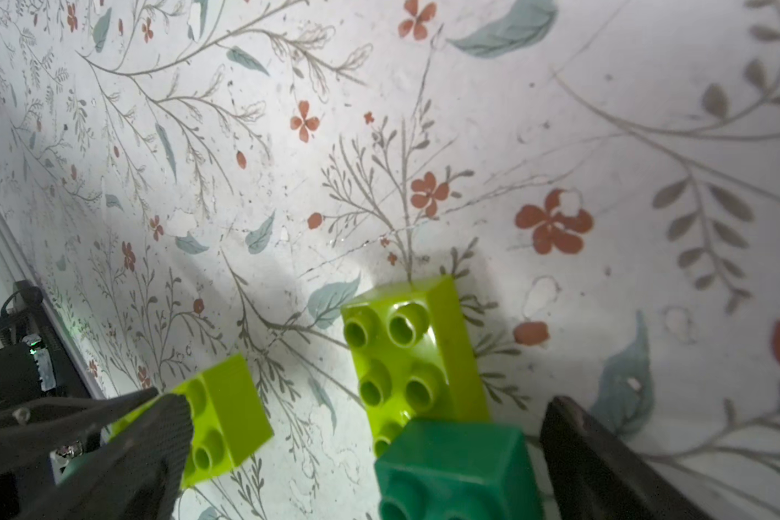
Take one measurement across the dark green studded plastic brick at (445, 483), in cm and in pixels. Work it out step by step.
Physical size ≈ 3.7 cm
Edge pixels: (378, 483), (536, 483)
Apparent size = 536 − 378 = 158 px
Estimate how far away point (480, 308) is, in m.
0.11
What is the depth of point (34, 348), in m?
0.33
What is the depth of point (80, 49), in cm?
25.9
